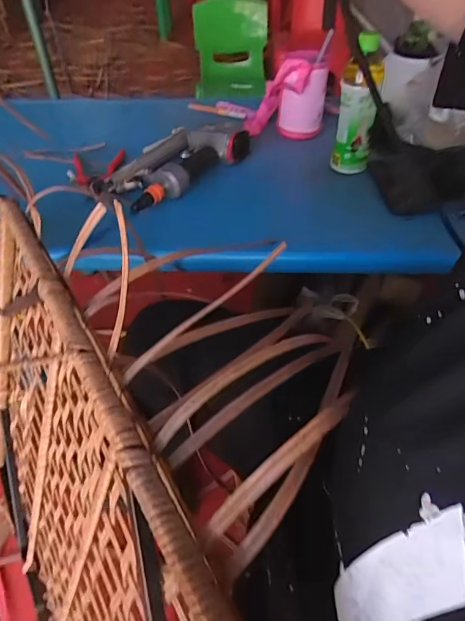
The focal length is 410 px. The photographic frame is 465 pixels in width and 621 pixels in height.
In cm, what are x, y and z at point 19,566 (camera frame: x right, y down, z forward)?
(-39.7, 47.7, 77.0)

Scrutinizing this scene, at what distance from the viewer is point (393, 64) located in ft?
2.675

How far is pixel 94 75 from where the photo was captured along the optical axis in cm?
243.9

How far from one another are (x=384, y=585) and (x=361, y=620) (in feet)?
0.085

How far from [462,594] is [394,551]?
32 millimetres

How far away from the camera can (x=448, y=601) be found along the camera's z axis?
0.163 meters

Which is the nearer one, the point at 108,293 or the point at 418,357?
the point at 418,357

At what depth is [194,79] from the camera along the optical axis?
8.480ft

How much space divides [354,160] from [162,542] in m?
0.679

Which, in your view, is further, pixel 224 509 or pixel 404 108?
pixel 404 108

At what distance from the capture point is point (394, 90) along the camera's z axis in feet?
2.711

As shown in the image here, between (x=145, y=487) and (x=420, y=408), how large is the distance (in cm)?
19.7

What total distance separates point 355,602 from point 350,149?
683 mm

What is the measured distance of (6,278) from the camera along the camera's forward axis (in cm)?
61.4

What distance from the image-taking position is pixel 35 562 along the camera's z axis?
0.738 m

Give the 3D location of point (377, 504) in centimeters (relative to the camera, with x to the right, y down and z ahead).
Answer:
(7.2, 9.5, 20.3)

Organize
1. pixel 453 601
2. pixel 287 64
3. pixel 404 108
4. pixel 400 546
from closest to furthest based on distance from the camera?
pixel 453 601 → pixel 400 546 → pixel 287 64 → pixel 404 108

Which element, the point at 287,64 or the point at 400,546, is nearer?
the point at 400,546

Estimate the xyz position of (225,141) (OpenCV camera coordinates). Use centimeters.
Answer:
(-1.3, -31.2, 76.5)

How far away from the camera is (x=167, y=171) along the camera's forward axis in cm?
67.8

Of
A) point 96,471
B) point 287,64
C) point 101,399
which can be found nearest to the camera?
point 101,399

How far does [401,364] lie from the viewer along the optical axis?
22.6 centimetres

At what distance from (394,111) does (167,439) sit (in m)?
0.809
